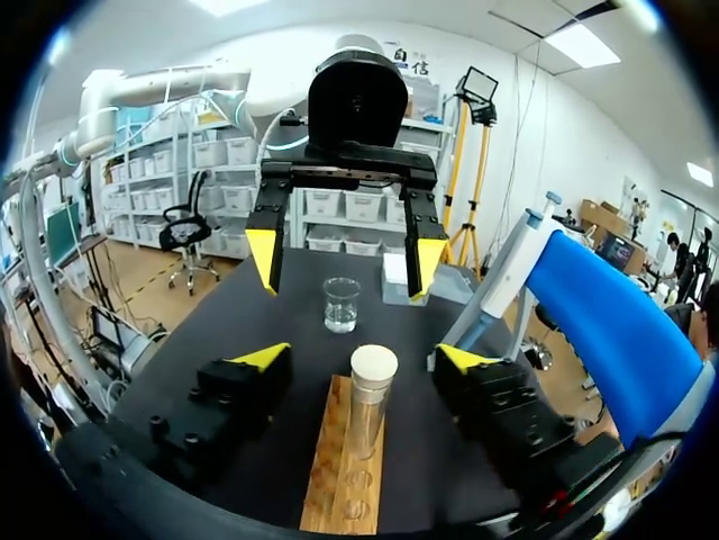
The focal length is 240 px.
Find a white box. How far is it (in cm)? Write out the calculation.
Pixel: (322, 201)
Opposite edges: (307, 201), (339, 203)
Apparent size = √((339 − 307)² + (203 − 201)²) = 32 px
Real size ≈ 25.3 cm
Depth = focal length × real size / apparent size = 240 × 25.3 / 32 = 189.8 cm
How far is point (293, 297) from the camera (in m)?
0.502
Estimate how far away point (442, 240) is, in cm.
14.6
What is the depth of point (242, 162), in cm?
169.7
